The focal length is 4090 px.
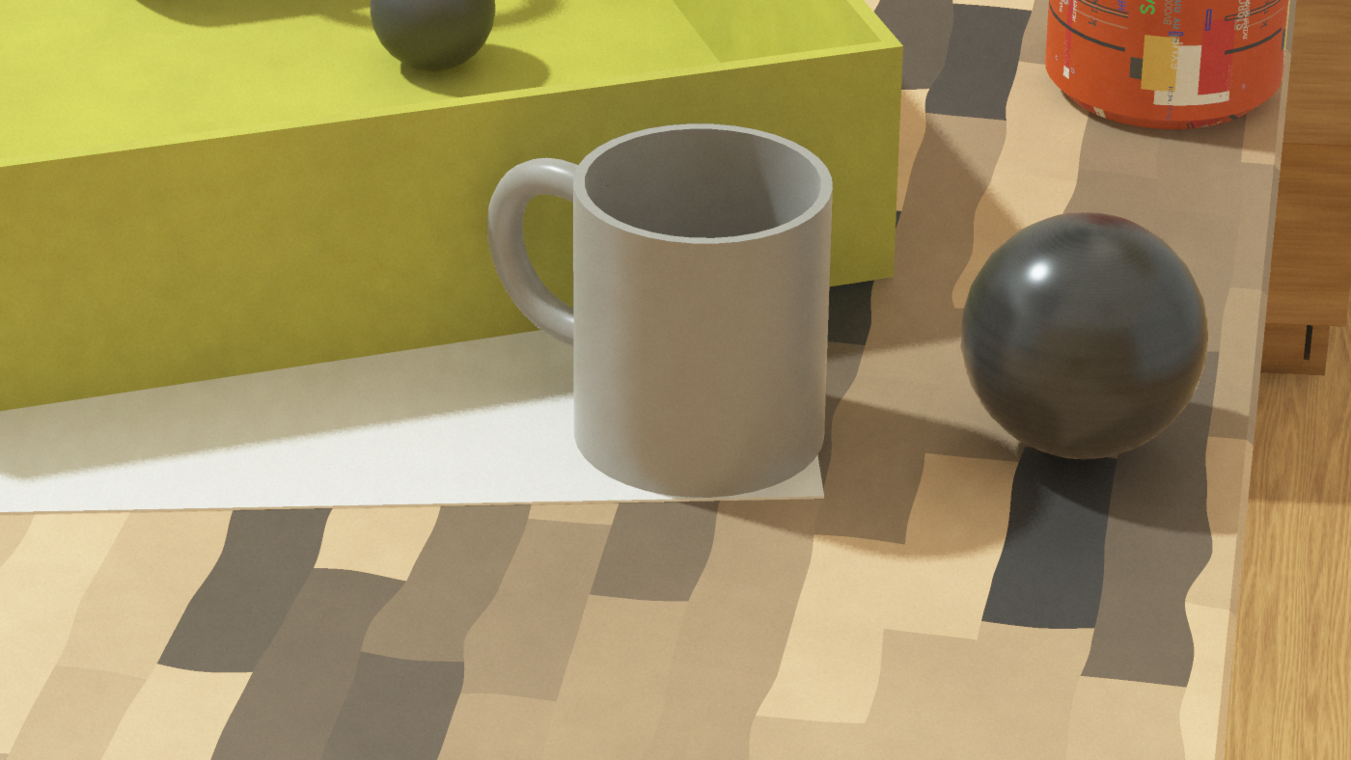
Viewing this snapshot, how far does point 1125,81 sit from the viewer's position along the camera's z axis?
1.278 meters

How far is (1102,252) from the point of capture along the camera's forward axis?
1.082 m

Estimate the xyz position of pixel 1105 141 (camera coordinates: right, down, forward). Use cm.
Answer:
(13.5, -7.5, 128.2)

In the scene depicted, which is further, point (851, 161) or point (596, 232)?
point (851, 161)

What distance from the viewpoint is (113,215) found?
43.77 inches

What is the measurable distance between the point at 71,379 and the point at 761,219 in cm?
19.6

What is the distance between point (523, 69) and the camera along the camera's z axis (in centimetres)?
131.3

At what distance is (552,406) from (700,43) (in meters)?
0.231

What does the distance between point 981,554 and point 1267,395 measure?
5.205 feet

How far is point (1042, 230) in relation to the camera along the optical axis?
1.094m

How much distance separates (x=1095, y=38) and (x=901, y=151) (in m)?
0.071

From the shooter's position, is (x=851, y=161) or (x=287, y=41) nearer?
(x=851, y=161)

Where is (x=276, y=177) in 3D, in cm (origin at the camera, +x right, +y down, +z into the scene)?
(-10.9, -5.5, 112.2)

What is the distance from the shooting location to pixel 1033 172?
4.144 ft

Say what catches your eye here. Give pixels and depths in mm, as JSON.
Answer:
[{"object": "ball", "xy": [1084, 336], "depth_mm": 1074}]

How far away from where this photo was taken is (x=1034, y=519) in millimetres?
1089

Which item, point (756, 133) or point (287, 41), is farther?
point (287, 41)

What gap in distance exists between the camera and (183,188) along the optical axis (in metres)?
1.115
